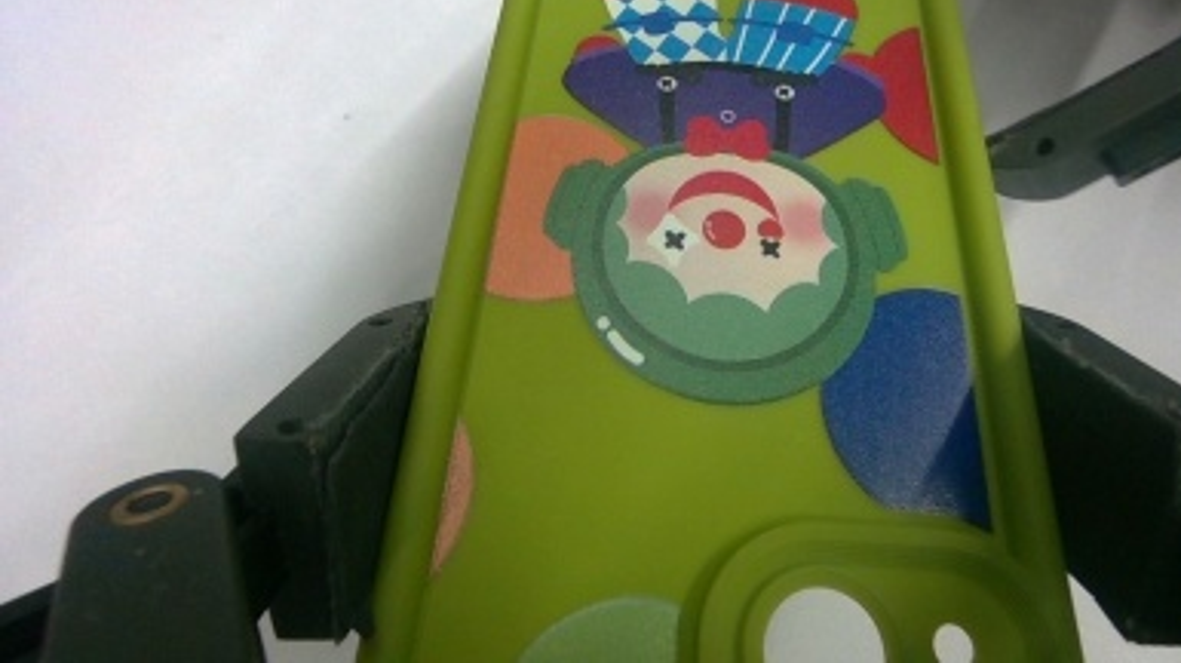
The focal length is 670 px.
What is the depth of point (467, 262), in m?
0.078
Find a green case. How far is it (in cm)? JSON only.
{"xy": [725, 428], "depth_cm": 7.1}
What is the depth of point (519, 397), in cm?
7.2
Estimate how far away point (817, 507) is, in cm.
6.8
